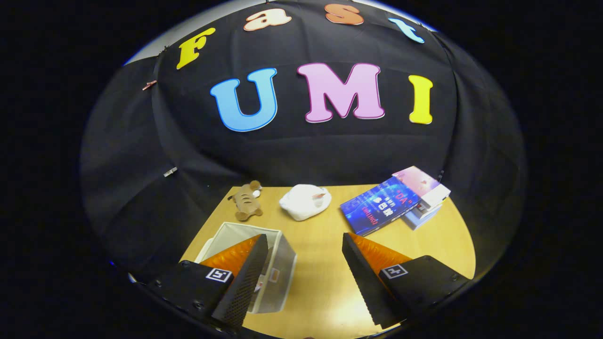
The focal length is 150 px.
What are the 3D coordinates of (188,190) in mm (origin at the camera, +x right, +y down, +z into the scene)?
(-794, 119, 824)

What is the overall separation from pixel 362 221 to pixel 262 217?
16.13 inches

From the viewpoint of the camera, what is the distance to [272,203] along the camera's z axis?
69.0 centimetres

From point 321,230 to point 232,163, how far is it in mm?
634

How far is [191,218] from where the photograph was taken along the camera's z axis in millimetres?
788

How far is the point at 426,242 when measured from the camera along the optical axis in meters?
0.353

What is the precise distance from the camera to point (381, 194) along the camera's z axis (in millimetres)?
531

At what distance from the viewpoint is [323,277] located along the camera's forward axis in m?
0.355

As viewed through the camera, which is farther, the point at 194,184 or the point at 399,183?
the point at 194,184

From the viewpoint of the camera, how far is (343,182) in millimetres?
810

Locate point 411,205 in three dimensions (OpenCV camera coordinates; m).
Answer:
(0.359, 0.114, 0.427)

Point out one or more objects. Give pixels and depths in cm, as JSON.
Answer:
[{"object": "blue book", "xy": [379, 211], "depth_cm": 47.3}, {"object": "small brown plush toy", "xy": [247, 200], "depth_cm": 63.5}, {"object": "storage box", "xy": [278, 268], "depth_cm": 28.8}, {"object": "wooden table", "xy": [320, 278], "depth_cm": 35.5}]

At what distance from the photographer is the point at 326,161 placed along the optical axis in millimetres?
746

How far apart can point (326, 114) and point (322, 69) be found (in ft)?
0.762

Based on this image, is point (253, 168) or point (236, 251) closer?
point (236, 251)

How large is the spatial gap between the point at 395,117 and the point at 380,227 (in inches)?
21.75

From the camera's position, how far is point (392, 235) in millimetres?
432

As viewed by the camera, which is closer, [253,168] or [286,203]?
[286,203]
